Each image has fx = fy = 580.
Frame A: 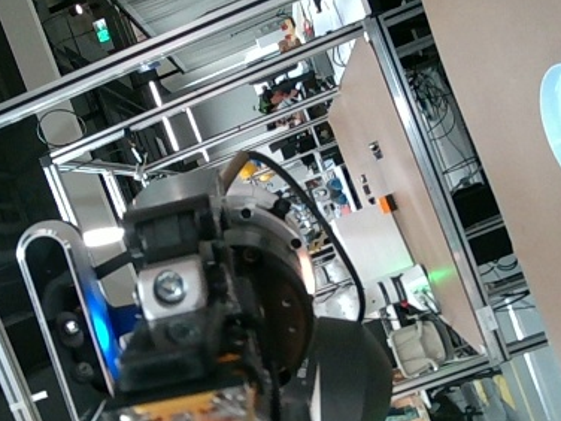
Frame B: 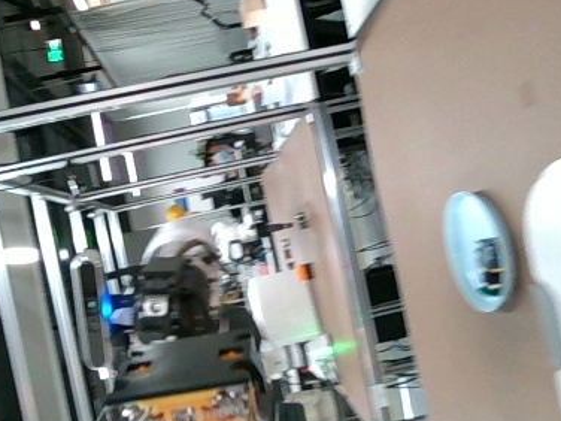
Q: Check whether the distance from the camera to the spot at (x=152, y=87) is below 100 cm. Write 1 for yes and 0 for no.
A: 0
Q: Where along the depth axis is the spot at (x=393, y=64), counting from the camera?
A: 113.7 cm.
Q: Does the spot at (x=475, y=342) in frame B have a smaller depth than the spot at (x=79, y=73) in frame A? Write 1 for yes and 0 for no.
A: 1
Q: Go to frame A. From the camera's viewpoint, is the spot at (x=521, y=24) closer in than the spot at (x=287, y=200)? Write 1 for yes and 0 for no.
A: 0
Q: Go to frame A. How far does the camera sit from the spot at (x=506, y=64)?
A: 96.2 cm.
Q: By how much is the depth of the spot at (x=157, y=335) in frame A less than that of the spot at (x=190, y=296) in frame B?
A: 24.7 cm.
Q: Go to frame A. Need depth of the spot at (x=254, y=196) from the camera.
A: 31.9 cm.
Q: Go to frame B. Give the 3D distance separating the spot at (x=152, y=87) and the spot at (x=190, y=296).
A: 103.7 cm.
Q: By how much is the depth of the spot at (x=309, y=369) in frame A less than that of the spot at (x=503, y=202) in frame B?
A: 40.6 cm.
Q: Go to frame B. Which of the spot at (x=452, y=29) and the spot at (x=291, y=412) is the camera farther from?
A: The spot at (x=452, y=29).
